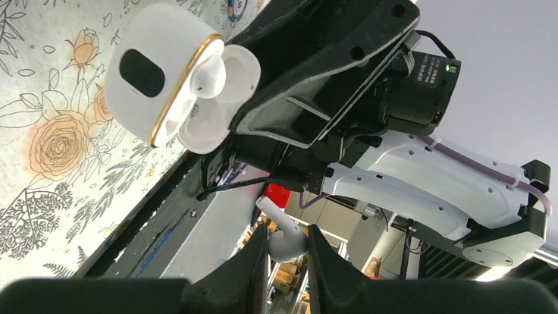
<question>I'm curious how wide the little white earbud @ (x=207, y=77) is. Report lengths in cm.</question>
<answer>Something like 1.3 centimeters.</answer>
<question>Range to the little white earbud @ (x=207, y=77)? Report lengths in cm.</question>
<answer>The camera is 12.3 centimeters from the little white earbud @ (x=207, y=77).</answer>
